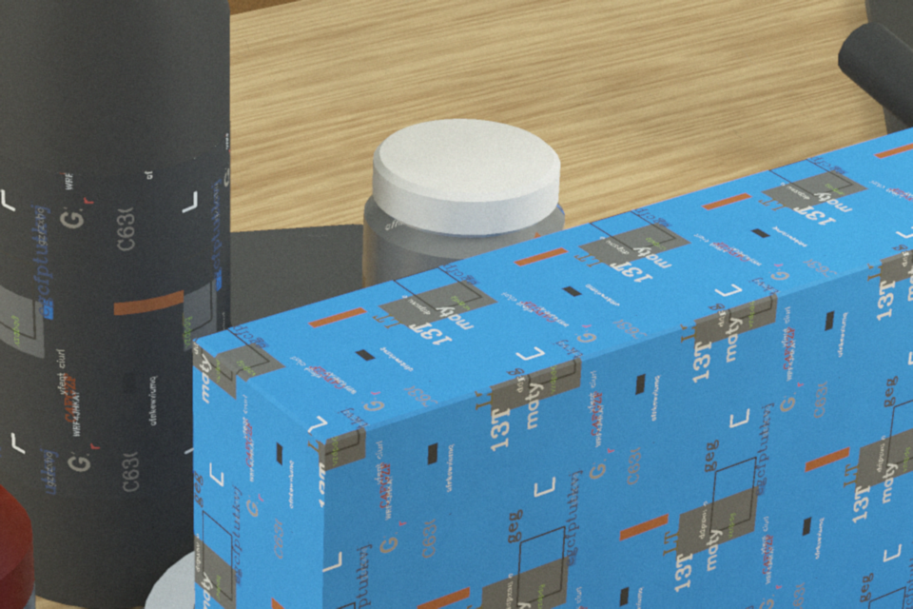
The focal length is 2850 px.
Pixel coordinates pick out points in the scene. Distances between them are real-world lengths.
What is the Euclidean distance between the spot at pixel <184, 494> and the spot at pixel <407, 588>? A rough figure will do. 246 mm.
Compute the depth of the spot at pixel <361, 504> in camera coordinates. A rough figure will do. 629 mm.
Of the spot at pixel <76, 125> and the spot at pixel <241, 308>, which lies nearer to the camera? The spot at pixel <76, 125>.
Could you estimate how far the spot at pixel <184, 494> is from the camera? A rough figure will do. 884 mm.
